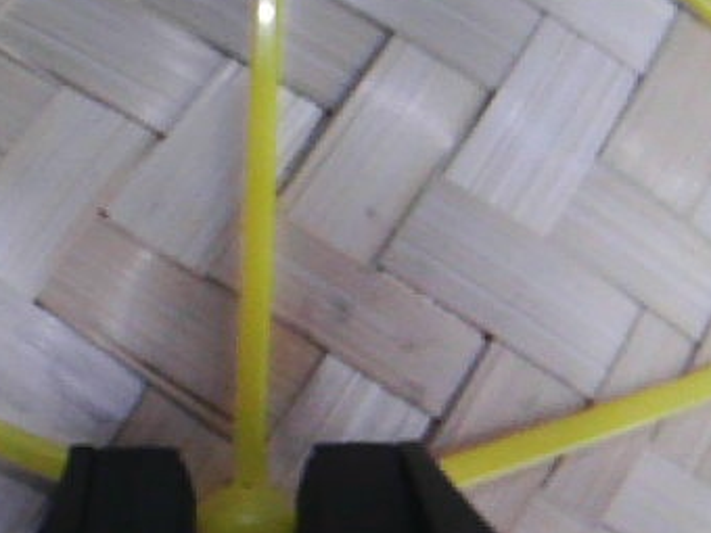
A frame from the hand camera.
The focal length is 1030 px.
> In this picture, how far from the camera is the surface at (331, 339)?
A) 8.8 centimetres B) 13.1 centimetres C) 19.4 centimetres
B
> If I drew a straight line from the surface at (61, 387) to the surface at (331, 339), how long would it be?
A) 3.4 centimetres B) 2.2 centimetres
A
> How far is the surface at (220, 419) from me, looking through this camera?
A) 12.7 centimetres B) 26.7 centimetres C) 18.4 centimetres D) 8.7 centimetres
A
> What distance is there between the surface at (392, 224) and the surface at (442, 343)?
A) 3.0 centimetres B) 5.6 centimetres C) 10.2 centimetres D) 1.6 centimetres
D
